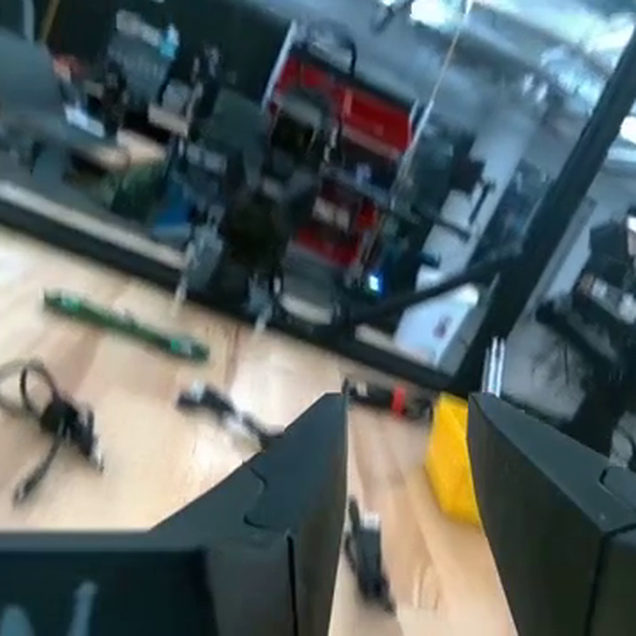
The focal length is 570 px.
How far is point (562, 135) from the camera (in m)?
4.72
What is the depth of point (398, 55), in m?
4.63
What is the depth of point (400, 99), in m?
4.70
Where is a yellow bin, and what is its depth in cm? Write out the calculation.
Position in the image: (447, 453)
Edges: (442, 394), (455, 517)
Size in the image = √((455 − 442)² + (517 − 394)²) = 124 px
Real size ≈ 12.1 cm
Distance from the camera = focal length × real size ÷ size in the image = 570 × 12.1 ÷ 124 = 55.6 cm
